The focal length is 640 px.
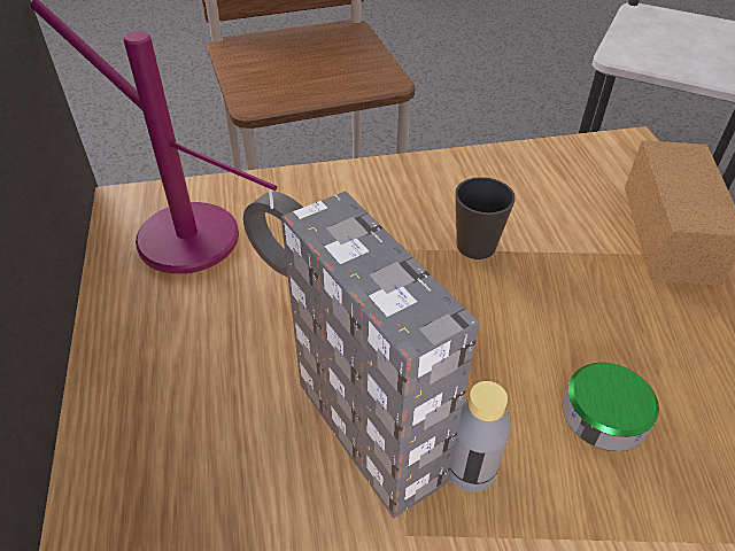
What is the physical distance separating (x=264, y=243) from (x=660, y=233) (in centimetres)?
46.3

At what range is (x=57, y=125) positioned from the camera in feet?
2.506

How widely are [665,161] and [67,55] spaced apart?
247.9cm

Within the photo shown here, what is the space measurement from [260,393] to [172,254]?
0.230m

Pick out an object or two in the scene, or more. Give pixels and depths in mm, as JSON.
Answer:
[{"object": "can", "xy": [610, 406], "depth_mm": 611}, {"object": "bottle", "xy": [480, 437], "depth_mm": 527}, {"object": "box", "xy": [377, 348], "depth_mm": 440}]

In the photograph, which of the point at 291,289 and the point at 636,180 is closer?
the point at 291,289

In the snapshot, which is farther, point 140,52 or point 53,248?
point 53,248

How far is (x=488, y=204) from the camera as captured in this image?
31.61 inches

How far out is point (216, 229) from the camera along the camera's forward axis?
2.683 feet

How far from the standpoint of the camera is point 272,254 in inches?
28.94

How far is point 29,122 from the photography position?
0.667m

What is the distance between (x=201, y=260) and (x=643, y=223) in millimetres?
554

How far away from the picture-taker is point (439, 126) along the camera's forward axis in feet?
7.327

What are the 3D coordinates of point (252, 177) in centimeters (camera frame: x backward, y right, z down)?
(-65.2, -11.7, -9.9)

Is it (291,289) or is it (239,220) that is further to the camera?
(239,220)

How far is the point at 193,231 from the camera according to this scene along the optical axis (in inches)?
31.61

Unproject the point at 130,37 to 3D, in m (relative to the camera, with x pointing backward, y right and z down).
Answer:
(-0.629, -0.232, -0.233)

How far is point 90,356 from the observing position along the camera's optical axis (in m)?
0.692
